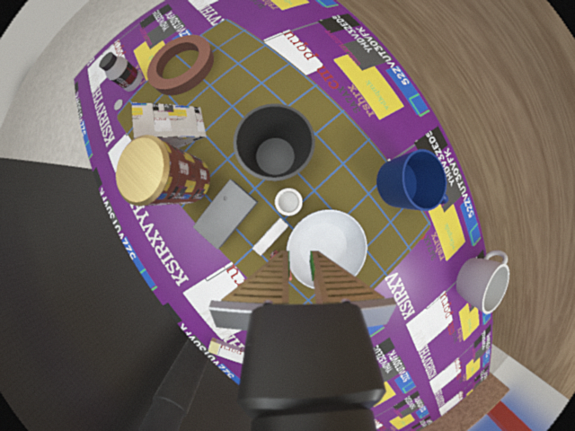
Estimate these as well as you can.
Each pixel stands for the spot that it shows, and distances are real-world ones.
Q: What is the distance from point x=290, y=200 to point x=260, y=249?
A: Approx. 7 cm
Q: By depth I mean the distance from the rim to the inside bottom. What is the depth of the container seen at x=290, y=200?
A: Approx. 2 cm
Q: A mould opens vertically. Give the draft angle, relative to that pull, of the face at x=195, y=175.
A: Approx. 0°
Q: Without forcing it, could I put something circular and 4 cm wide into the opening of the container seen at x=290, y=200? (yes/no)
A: No
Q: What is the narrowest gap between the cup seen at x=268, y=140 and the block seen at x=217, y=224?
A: Approx. 3 cm
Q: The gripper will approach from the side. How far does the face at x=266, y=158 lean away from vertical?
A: Approx. 90°
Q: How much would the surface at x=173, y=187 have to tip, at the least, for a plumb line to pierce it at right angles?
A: Approx. 90°
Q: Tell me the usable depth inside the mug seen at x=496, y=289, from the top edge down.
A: Approx. 7 cm
